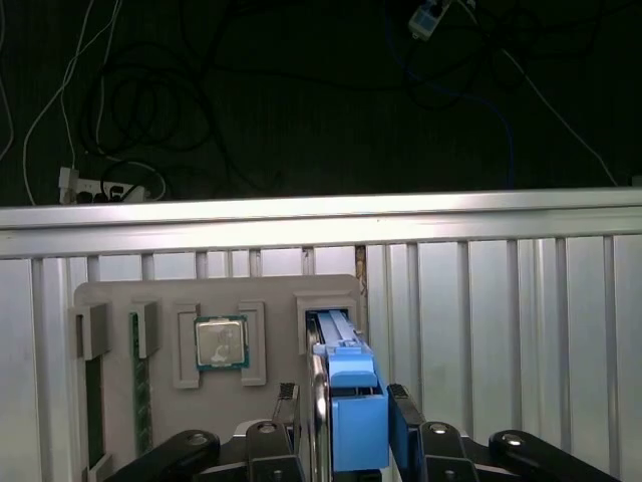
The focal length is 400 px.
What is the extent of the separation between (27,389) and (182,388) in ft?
0.387

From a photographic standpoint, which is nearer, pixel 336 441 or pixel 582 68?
pixel 336 441

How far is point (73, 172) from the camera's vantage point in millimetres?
1065

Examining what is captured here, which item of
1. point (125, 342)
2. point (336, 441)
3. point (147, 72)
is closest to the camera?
point (336, 441)

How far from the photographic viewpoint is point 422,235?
0.992 ft

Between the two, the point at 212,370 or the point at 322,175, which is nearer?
the point at 212,370

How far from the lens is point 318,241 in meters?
0.297

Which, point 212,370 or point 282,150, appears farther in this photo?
point 282,150

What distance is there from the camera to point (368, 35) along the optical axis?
44.25 inches

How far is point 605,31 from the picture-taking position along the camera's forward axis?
117.1 centimetres

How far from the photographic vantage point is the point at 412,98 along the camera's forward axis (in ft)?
3.737

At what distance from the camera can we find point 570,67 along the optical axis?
116.9 cm

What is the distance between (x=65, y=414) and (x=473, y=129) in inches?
46.10

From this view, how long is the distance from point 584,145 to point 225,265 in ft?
4.192

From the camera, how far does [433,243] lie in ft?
0.992

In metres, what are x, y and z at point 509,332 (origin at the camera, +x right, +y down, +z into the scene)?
(0.146, 0.067, 0.306)

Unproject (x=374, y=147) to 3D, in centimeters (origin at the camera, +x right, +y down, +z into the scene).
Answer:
(15.3, -28.3, 113.3)

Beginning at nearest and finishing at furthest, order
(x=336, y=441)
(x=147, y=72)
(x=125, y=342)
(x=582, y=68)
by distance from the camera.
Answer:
(x=336, y=441)
(x=125, y=342)
(x=147, y=72)
(x=582, y=68)

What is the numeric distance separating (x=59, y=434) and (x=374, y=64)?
1120 mm

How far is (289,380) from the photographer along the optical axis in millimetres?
287

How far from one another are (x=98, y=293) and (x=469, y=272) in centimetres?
27.4

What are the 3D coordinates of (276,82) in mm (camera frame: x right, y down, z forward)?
(-126, -459, 1111)

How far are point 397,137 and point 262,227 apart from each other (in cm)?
93.1
